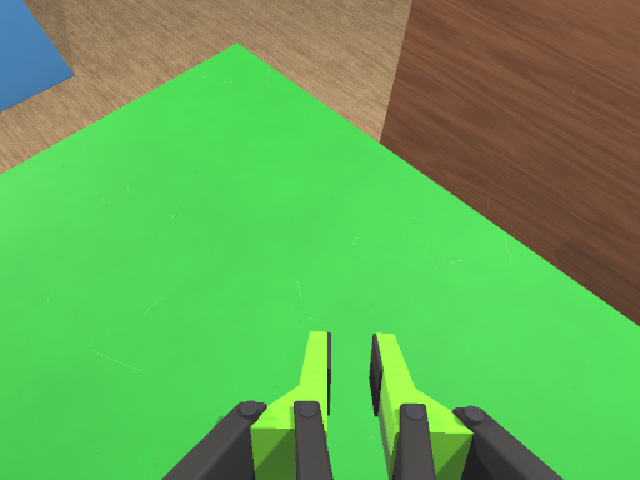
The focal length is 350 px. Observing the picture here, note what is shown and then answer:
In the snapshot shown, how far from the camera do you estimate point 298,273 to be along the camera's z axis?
21.0 centimetres

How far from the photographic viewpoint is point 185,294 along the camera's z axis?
20.3cm

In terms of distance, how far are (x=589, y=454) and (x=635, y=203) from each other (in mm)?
421

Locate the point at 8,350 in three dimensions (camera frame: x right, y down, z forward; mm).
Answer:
(-168, 59, 187)

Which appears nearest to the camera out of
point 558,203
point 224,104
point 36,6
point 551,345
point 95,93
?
point 551,345

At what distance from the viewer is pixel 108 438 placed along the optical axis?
0.554 ft

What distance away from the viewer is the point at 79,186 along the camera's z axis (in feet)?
0.777

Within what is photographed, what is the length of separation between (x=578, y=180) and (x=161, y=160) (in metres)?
0.527

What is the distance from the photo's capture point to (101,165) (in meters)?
0.245

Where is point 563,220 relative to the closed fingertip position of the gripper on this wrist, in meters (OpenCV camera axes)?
(0.367, -0.072, 0.414)

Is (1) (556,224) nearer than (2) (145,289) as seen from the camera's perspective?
No

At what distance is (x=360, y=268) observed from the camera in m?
0.212

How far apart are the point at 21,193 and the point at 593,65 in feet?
1.812

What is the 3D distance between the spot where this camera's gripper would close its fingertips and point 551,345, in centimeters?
13.5

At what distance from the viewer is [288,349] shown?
189 mm

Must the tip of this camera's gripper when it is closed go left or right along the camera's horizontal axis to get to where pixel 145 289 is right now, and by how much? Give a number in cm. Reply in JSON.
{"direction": "left", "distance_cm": 11.3}

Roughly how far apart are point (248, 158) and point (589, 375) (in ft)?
0.800

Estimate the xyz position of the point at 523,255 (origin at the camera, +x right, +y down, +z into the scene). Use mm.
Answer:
(127, 10, 217)

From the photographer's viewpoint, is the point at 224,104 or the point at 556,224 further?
the point at 556,224

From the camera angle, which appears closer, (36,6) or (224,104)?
(224,104)

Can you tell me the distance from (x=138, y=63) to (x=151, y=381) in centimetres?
154.9

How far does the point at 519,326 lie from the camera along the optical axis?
196mm

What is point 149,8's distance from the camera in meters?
1.541

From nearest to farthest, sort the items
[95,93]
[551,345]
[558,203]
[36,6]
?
1. [551,345]
2. [558,203]
3. [95,93]
4. [36,6]

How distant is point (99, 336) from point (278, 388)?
10.3cm

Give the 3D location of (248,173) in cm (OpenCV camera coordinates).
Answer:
(-5.0, -4.7, 24.4)
